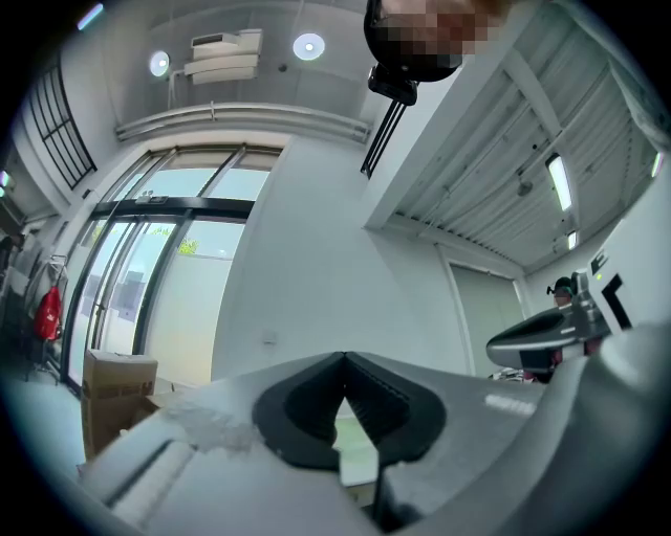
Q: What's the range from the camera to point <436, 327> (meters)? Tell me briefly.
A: The distance between the lens and point <436, 327> is 1.401 m.
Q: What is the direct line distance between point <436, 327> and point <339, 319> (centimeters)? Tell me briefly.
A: Straight-line distance, point <436, 327> to point <339, 319>: 101.9 cm.
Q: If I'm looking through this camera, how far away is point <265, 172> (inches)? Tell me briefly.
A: Point <265, 172> has a depth from the camera of 89.3 in.
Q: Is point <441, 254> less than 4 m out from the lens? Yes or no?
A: Yes
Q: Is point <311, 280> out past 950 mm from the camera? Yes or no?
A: Yes
